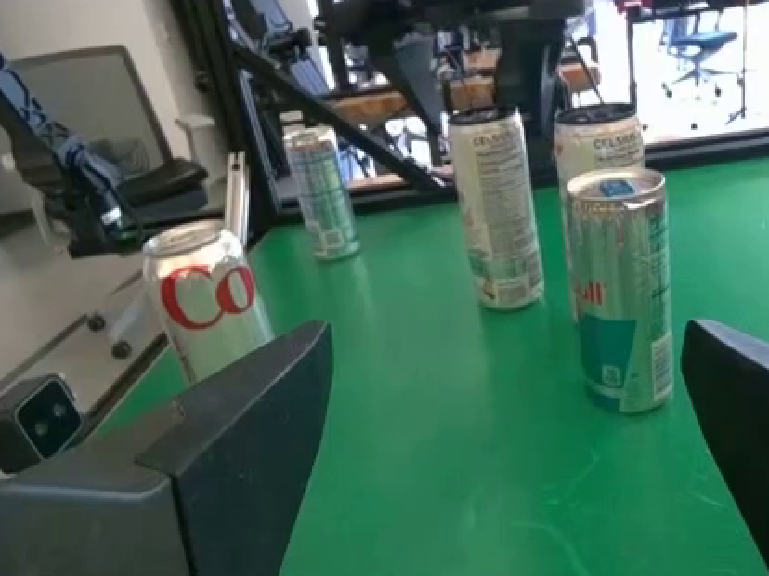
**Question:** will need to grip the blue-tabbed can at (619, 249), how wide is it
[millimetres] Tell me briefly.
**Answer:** Close to 52 mm.

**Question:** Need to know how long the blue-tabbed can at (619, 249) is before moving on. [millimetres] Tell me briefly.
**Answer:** Roughly 143 mm.

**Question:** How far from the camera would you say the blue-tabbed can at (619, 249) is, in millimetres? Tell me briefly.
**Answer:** 321 mm, roughly.

